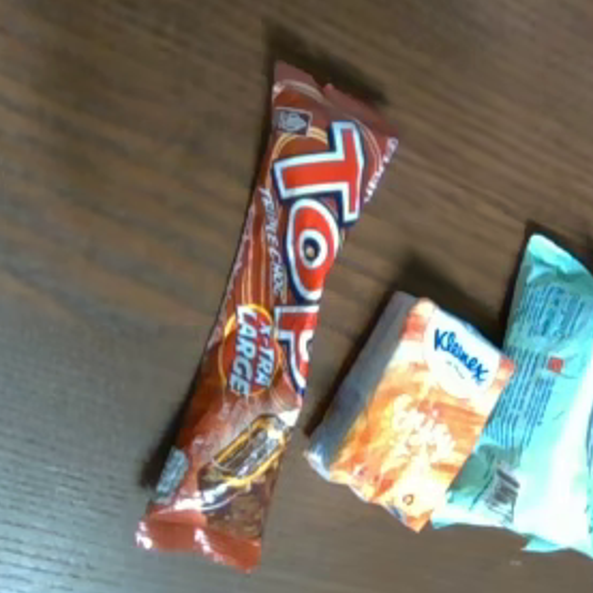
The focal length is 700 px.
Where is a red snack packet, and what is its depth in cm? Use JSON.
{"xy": [330, 148], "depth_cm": 22.6}
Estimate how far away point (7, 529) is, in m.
0.245
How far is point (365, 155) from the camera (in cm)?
23.2
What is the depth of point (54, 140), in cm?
23.1
